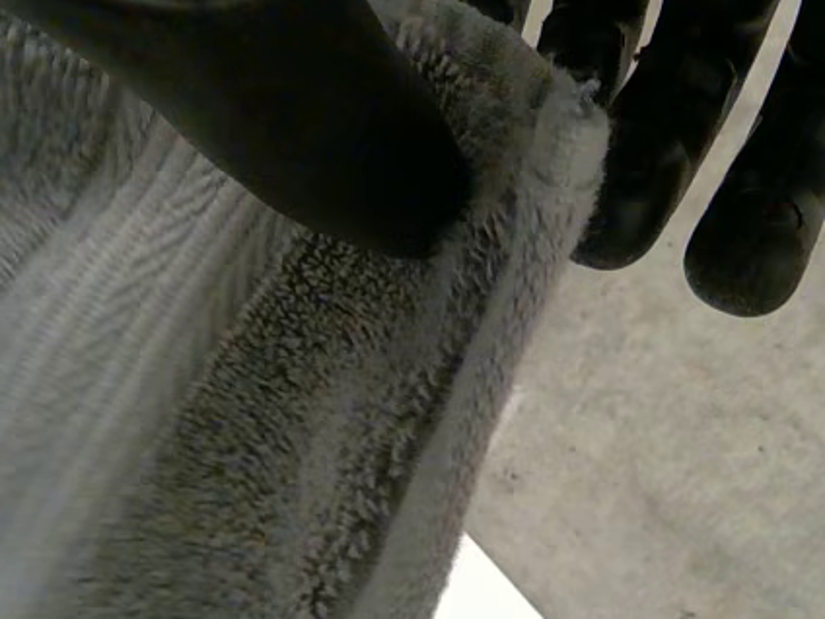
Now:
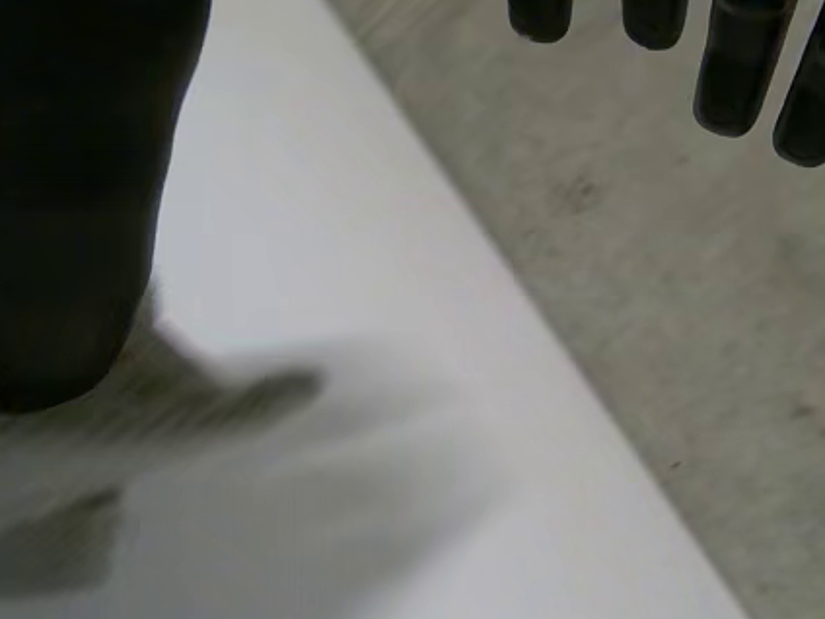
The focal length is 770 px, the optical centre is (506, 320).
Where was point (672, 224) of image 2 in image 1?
[574, 495]
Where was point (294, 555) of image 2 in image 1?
out of view
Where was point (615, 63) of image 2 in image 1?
[515, 389]
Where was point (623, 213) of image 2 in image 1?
[541, 490]
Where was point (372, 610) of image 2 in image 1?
out of view
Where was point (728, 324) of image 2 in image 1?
[625, 560]
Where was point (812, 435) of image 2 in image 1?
out of view
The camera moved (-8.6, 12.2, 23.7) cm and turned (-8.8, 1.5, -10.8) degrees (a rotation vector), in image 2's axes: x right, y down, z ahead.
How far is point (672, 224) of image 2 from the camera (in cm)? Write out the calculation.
Same point in image 1: (574, 495)
Lens distortion: small
Corrected for the turn = (574, 495) rotated by (8.8, -1.5, 10.8) degrees = (530, 382)
Disparity in y = 382 - 224 = 158 px
Pixels from centre = 382 - 320 = 62 px
Depth = (focal length * move down - pixels from centre * move ahead) / disparity = (770 * 12.2 - 62 * 23.7) / 158 = (9394 - 1469.4) / 158 = 7924.6 / 158 = 50.2 cm
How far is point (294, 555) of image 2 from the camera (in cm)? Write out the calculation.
Same point in image 1: out of view, so can't triangulate
Depth: about 22.1 cm
